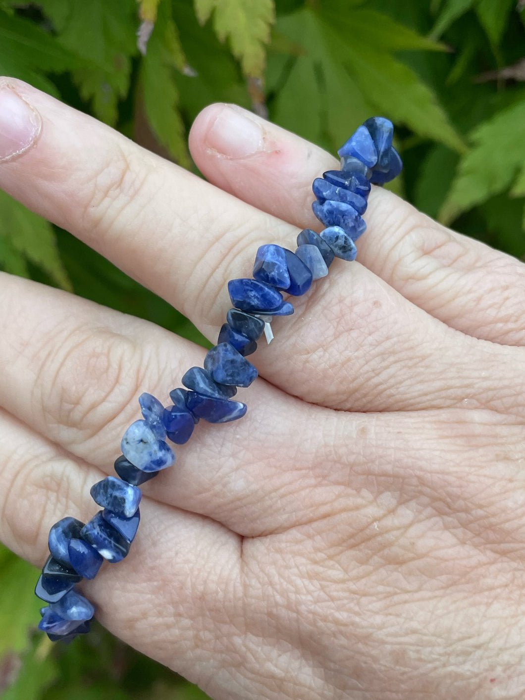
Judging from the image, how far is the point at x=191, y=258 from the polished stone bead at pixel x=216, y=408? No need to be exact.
0.02 metres.

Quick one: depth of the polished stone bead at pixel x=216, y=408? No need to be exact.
0.12 metres.

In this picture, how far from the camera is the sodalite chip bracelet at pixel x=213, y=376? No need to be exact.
0.12 metres.

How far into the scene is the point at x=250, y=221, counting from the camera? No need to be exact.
0.13 metres.

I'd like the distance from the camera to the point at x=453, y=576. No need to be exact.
0.12 metres.

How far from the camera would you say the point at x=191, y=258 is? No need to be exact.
0.13 metres.

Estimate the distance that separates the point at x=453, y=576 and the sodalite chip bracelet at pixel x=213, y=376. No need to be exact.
0.04 metres.

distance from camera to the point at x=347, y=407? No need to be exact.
0.13 metres.

